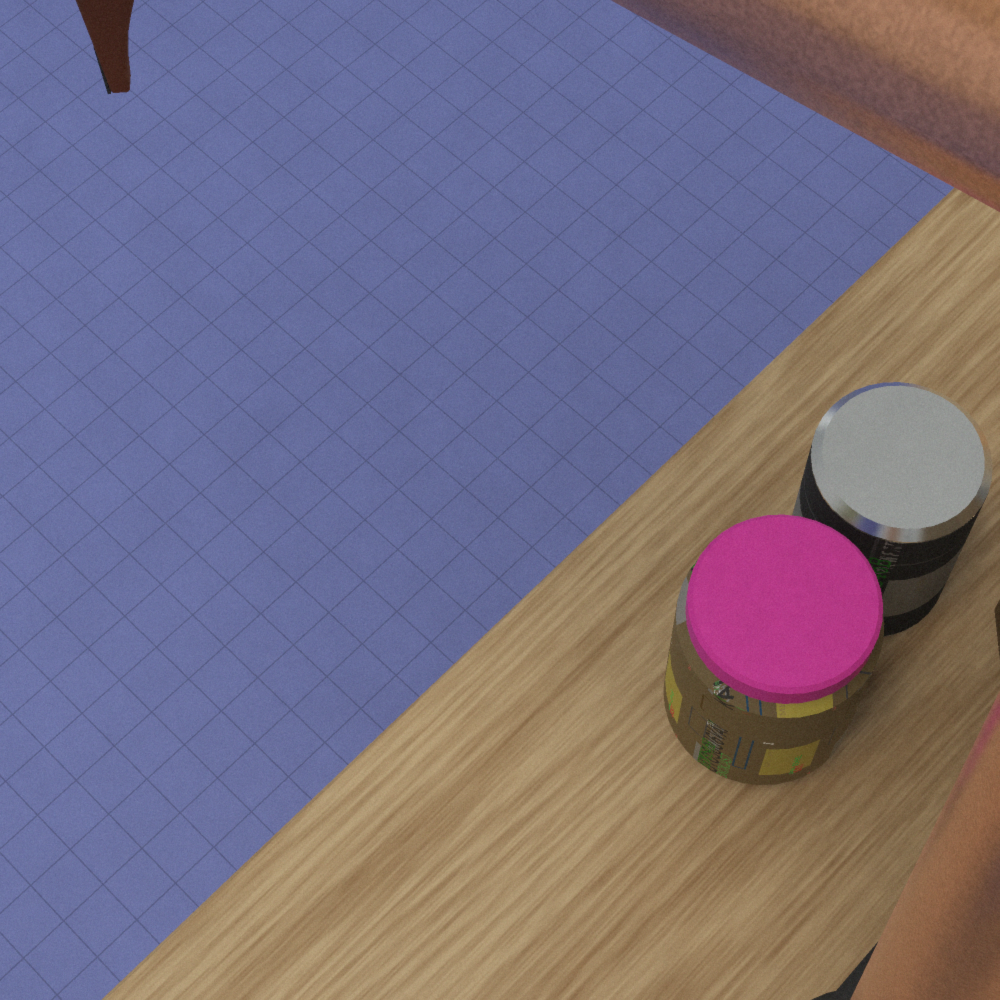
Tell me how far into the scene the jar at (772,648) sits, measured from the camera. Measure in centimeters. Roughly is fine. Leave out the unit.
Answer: 75
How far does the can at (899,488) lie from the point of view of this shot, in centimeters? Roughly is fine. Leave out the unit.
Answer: 78
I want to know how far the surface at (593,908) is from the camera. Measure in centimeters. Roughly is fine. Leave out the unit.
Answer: 82
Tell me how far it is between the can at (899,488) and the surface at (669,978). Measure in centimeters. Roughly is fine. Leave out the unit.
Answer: 22
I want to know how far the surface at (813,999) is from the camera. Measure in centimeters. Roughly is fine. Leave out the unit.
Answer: 77
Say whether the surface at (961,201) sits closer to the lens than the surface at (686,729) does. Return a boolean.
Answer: false
